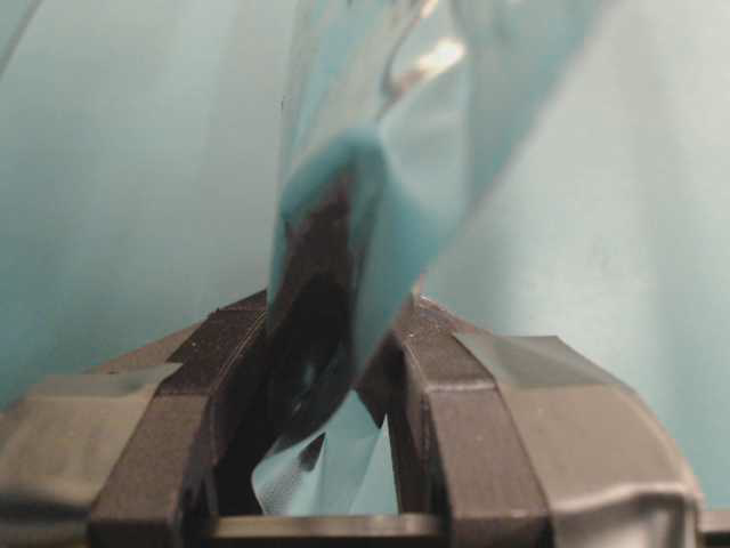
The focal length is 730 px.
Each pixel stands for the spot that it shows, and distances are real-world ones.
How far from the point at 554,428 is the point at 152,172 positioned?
13.9 cm

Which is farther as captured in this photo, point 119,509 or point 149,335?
point 149,335

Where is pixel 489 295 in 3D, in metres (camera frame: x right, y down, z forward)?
(0.034, 0.006, 0.178)

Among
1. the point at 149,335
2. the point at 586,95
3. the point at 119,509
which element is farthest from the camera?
the point at 586,95

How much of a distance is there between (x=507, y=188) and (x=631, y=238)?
35 mm

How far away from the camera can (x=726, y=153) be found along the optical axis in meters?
0.205

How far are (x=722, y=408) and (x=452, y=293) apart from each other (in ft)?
0.221

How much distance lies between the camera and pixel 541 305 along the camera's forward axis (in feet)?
0.582

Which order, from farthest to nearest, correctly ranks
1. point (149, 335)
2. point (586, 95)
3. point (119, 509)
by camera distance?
point (586, 95), point (149, 335), point (119, 509)

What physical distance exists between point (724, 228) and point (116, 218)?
0.157 m

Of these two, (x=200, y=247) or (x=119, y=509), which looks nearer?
(x=119, y=509)

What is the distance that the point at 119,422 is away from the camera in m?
0.076

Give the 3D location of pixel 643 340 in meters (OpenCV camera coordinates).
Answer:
(0.070, 0.017, 0.174)

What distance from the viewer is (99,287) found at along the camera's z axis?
0.552 feet

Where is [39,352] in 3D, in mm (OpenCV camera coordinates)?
(-69, 18, 160)

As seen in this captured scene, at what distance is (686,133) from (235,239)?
0.433 ft

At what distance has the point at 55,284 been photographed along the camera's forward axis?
0.168 m

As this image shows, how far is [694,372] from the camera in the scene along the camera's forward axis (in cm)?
17.1

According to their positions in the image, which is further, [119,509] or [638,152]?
[638,152]

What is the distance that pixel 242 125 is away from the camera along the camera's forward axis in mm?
196

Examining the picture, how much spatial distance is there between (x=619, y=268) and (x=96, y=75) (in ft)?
0.488

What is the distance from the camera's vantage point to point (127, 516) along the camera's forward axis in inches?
2.54

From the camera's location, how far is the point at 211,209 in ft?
0.596
